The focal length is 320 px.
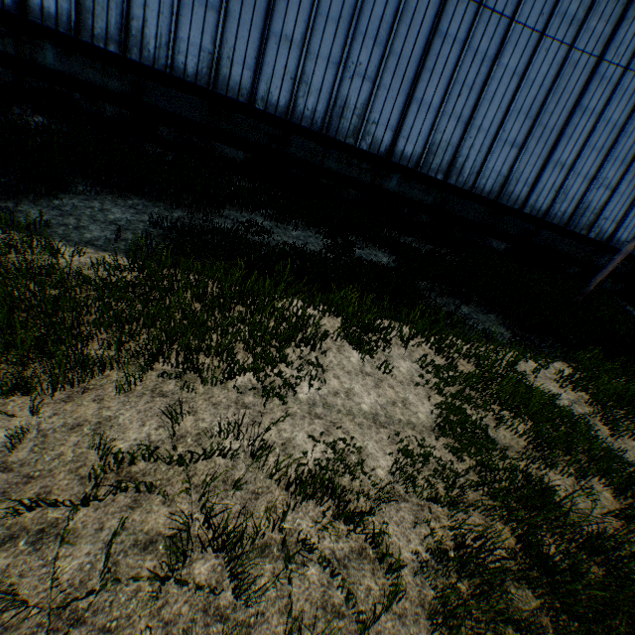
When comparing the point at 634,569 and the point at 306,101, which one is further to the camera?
the point at 306,101

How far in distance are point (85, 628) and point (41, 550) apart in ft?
2.23

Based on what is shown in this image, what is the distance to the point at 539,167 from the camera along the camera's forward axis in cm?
1453

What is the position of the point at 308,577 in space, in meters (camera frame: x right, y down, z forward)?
(-0.09, 2.37, 2.89)

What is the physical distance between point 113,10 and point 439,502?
1595 cm

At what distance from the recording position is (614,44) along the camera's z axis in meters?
12.9

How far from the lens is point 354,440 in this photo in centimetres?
426

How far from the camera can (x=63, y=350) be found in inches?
145

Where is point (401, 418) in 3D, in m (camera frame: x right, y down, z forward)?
(1.28, 1.54, 4.86)

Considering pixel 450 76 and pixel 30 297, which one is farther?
pixel 450 76

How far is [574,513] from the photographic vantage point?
4527 millimetres

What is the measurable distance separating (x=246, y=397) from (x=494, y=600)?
3398 mm

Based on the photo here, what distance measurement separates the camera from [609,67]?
13266 mm

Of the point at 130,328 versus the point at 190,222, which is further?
the point at 190,222

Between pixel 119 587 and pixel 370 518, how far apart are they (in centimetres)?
236

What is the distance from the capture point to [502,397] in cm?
582

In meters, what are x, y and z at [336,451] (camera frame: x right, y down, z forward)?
(0.25, 1.70, 4.02)

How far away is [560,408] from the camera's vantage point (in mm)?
6395

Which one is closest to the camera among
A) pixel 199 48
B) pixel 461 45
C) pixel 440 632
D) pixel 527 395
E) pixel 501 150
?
pixel 440 632

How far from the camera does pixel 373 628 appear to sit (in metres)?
2.76

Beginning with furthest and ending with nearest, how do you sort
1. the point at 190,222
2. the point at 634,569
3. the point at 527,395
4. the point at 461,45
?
the point at 461,45 > the point at 190,222 > the point at 527,395 > the point at 634,569

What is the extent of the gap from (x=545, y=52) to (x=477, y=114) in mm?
3266

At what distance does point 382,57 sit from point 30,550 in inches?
615
